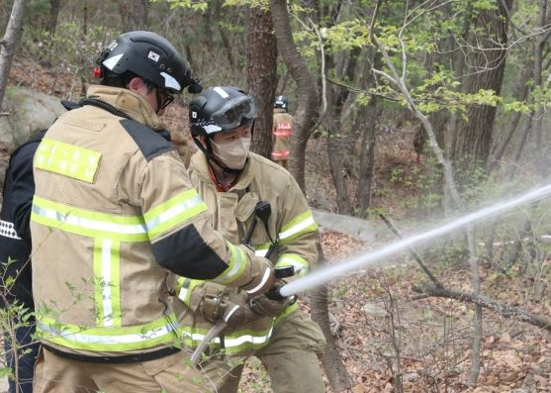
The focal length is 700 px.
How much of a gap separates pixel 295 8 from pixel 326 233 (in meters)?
5.73

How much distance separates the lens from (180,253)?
9.03 feet

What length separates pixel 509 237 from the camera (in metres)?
9.53

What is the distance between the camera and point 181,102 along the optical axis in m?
19.5

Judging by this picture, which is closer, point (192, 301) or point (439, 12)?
point (192, 301)

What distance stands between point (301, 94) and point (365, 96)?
17.7 ft

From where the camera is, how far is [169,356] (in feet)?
9.61

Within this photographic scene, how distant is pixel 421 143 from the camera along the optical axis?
21.3 meters

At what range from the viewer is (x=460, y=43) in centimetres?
1137

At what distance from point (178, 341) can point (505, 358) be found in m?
3.63

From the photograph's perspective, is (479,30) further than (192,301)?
Yes

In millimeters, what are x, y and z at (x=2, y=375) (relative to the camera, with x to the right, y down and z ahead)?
(-892, 586, 2326)

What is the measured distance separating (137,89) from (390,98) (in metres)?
3.43

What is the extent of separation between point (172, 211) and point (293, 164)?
2.93 metres

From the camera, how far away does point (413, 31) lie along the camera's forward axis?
1233 centimetres

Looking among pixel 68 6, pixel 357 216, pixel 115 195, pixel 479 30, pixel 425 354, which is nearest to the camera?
pixel 115 195

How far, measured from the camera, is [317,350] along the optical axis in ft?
12.7

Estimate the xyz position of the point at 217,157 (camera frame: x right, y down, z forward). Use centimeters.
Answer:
(-32, -21, 383)

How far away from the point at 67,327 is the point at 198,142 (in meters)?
1.54

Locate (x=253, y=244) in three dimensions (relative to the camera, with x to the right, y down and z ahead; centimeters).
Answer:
(-12, 26, 382)

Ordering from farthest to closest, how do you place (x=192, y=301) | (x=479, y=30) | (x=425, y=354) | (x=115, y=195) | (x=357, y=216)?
(x=357, y=216), (x=479, y=30), (x=425, y=354), (x=192, y=301), (x=115, y=195)

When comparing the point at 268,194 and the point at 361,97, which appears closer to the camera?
the point at 268,194

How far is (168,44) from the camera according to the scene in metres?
3.24
